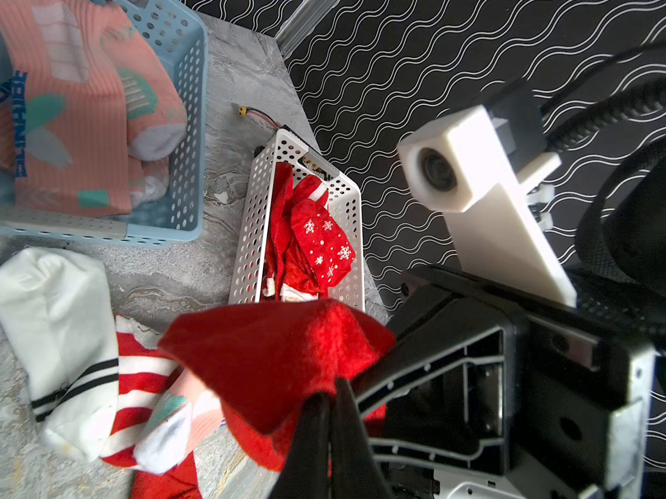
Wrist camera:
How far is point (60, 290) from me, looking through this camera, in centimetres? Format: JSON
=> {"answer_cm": 24.3}
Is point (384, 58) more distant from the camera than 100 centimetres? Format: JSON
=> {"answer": false}
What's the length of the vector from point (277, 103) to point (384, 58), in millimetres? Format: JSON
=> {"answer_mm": 234}
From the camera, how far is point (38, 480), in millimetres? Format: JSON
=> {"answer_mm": 228}
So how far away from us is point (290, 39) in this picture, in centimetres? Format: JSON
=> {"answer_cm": 64.9}
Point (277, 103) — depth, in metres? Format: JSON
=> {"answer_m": 0.564}
